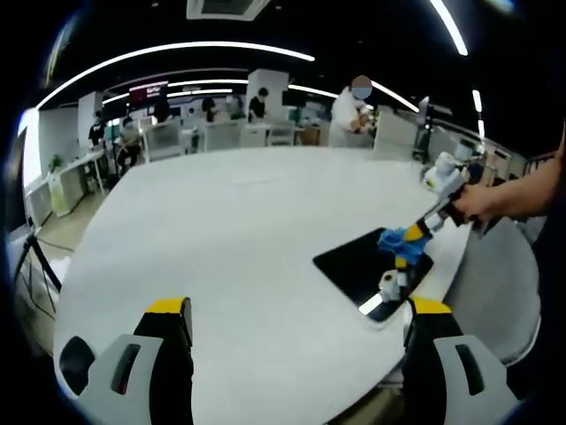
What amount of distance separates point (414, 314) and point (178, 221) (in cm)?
45.1

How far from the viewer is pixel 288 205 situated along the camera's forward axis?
19.29 inches

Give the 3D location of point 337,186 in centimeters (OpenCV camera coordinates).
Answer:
(16.1, -10.4, 64.9)

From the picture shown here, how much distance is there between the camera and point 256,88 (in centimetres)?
343.8

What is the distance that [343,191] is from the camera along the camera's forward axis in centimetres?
60.8

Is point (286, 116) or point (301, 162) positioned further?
point (286, 116)

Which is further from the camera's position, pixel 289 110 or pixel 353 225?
pixel 289 110

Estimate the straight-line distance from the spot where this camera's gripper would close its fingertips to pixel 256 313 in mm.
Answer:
129

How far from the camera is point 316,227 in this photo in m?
0.408

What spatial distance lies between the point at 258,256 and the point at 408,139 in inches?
66.40

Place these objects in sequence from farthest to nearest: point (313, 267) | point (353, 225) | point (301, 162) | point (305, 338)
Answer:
point (301, 162), point (353, 225), point (313, 267), point (305, 338)

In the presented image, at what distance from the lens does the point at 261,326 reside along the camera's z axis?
0.203 metres

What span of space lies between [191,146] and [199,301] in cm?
248.2

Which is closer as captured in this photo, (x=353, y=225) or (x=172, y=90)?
(x=353, y=225)

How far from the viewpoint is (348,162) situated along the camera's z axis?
3.359 feet

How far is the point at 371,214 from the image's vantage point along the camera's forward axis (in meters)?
0.486

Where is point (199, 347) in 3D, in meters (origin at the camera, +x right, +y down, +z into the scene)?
(-0.110, 0.156, 0.162)

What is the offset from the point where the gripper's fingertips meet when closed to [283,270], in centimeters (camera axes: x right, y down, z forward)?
(-1.1, 3.7, 16.7)

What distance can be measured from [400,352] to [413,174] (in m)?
1.184

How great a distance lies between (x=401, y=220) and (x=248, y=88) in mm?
4297

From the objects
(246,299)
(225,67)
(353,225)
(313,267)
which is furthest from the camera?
(225,67)

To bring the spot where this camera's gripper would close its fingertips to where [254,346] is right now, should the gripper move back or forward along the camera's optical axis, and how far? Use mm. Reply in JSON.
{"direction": "forward", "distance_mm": 53}

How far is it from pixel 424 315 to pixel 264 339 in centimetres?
18.2

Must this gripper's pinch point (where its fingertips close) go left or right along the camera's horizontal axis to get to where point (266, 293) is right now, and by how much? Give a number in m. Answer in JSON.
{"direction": "left", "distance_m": 0.033}

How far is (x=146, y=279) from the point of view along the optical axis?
228 mm

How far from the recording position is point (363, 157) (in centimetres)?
125.3

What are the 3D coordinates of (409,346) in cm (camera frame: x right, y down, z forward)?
(5.6, 6.3, 6.0)
